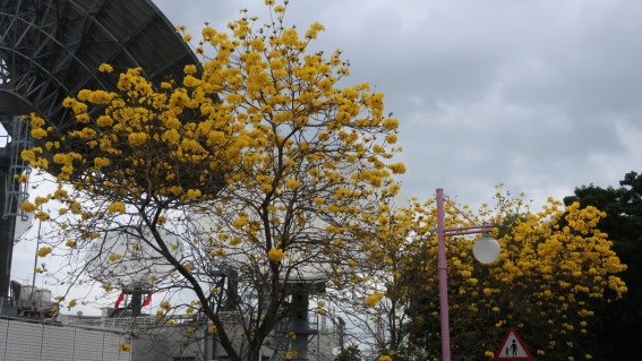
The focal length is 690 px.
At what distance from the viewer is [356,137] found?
38.1 feet

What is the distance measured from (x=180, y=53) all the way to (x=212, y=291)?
1100 cm

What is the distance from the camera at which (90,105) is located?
22.9 m

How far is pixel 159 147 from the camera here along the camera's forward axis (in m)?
11.1

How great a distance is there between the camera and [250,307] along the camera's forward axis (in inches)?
459

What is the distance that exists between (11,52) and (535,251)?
18.2 metres

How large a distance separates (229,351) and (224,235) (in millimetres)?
2053

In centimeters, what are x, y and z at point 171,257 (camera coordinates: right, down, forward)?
(-232, 119, 1074)

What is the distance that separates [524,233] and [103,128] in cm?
1230

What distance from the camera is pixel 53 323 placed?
17.4 meters

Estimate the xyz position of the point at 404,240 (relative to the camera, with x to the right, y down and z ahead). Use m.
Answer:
(2.26, 1.62, 18.65)

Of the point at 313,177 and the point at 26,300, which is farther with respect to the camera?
the point at 26,300

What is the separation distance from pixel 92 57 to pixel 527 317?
1546cm

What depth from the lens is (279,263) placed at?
11.3 metres

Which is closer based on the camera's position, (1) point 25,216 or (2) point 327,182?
(2) point 327,182

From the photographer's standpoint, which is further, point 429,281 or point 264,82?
point 429,281

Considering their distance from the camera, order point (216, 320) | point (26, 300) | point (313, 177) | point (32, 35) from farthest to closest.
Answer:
point (26, 300)
point (32, 35)
point (313, 177)
point (216, 320)

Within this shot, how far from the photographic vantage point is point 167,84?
476 inches

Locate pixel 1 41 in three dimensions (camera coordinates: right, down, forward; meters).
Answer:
(-10.67, -4.65, 23.15)

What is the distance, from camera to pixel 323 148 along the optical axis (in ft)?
38.6

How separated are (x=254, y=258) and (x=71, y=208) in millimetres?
3014

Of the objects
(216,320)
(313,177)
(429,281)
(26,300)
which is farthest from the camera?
(26,300)

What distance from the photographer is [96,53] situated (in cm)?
2192
